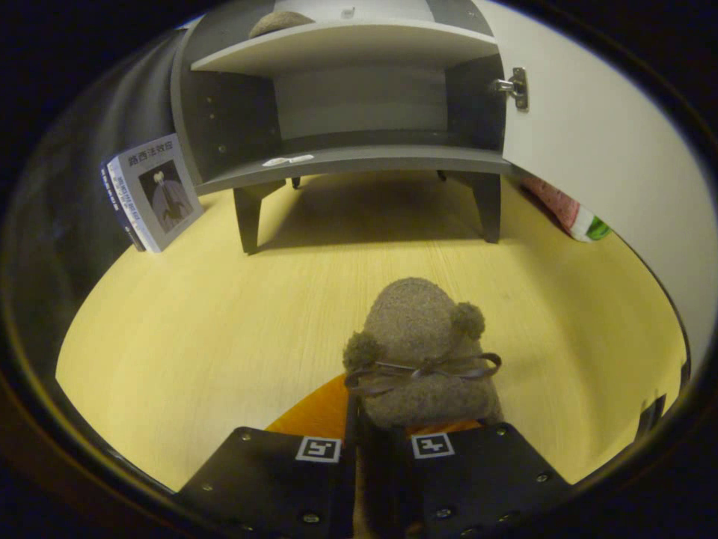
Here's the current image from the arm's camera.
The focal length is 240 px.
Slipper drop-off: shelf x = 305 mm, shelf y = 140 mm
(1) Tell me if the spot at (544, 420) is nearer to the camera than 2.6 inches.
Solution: nope
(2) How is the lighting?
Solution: The lighting is dim and yellowish, with dark areas around the edges of the view.
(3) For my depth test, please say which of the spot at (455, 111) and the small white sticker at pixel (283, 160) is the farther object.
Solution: The spot at (455, 111) is deeper.
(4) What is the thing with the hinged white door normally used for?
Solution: It is normally used for storing things such as shoes.
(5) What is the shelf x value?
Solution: The shelf x value is 305 mm.
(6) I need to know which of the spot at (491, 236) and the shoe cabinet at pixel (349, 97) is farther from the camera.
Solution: I'd go with the shoe cabinet at pixel (349, 97).
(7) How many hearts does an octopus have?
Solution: Three hearts
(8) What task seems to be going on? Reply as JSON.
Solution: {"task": "putting a slipper into a cabinet"}
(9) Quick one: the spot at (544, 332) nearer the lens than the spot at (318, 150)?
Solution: yep
